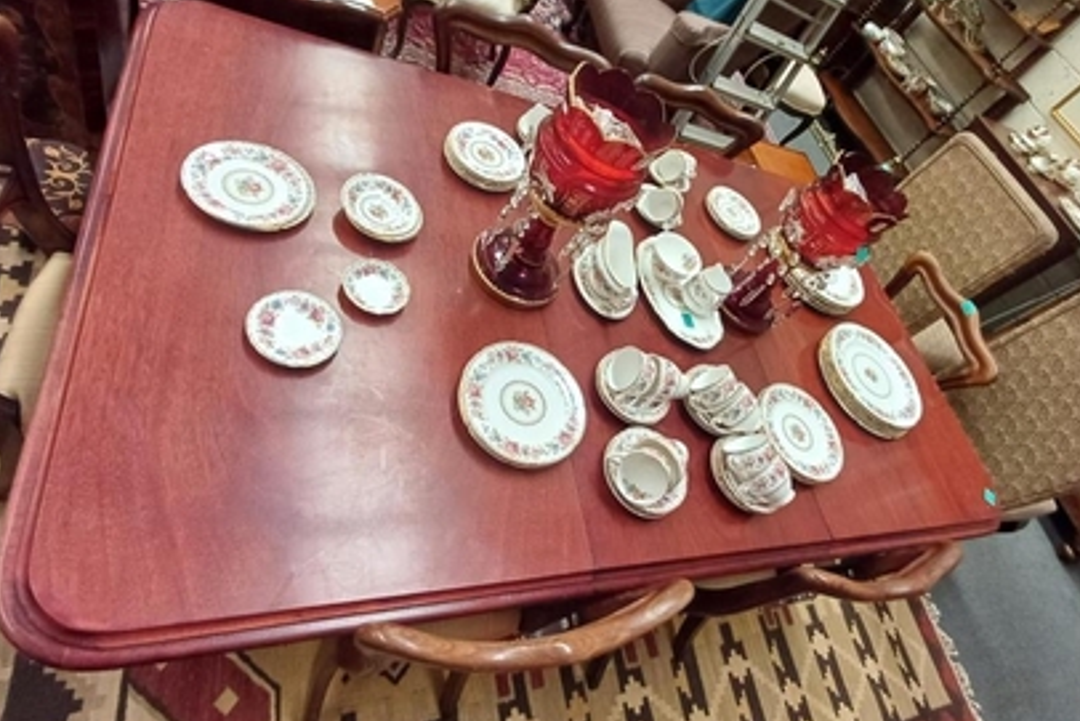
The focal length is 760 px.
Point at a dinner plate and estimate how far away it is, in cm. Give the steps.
Position in the image: (248, 184)
Edges: (182, 166), (315, 203)
Size in the image = sqrt((315 - 182)**2 + (203 - 166)**2) = 138 px
Real size ~ 27.2 cm
Depth = focal length * real size / size in the image = 760 * 27.2 / 138 = 149.8 cm
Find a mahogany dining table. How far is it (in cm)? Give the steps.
Position in the image: (379, 424)
Edges: (59, 352), (985, 480)
Size in the image = sqrt((985 - 59)**2 + (480 - 352)**2) = 935 px
Real size ~ 164.5 cm
Depth = focal length * real size / size in the image = 760 * 164.5 / 935 = 133.7 cm
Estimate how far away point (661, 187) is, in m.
2.075
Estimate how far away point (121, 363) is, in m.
1.245
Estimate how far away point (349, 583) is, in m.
1.209
